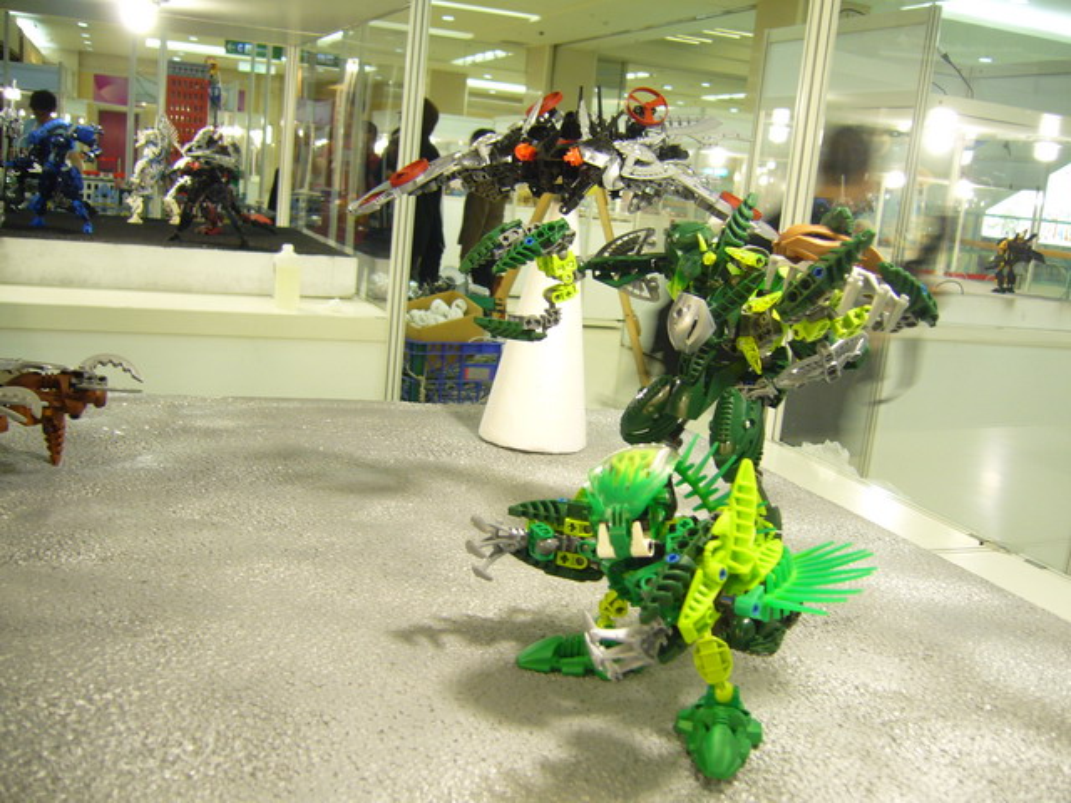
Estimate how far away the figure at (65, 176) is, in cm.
242.0
